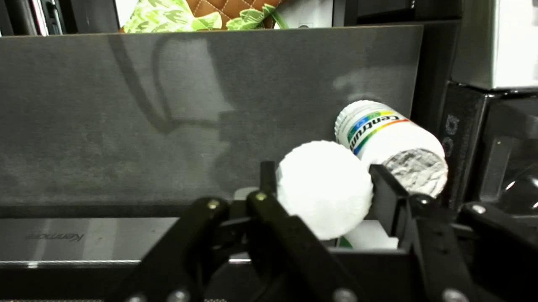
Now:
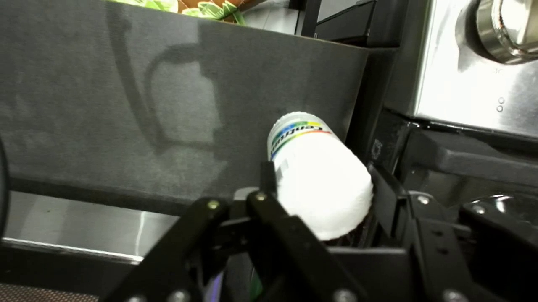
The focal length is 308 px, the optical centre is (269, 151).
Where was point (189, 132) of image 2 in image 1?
[259, 138]
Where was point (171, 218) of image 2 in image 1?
hidden
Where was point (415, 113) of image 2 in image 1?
[493, 85]
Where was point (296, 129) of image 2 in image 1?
[372, 122]
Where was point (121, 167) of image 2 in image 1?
[202, 180]
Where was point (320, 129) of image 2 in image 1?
[397, 118]
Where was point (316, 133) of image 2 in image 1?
[396, 124]
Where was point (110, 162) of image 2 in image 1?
[192, 177]
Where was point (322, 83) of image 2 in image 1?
[380, 68]
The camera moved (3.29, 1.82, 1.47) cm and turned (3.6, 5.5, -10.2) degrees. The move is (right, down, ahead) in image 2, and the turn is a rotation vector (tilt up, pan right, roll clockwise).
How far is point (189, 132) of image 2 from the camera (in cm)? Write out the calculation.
Match in image 1: (259, 138)
Lens distortion: small
Corrected for the turn = (259, 138) rotated by (-3.6, -5.5, 10.2) degrees = (230, 153)
Disparity in x = 230 − 189 = 41 px
Pixels from centre = 230 − 269 = -39 px
Depth = (focal length × move right − pixels from centre × move ahead) ÷ disparity = (308 × 3.29 − (-39) × 1.47) ÷ 41 = (1013.32 − (-57.33)) ÷ 41 = 1070.65 ÷ 41 = 26.1 cm
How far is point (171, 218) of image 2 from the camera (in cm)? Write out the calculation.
Match in image 1: hidden, so can't triangulate
Estimated depth ≈ 26.2 cm
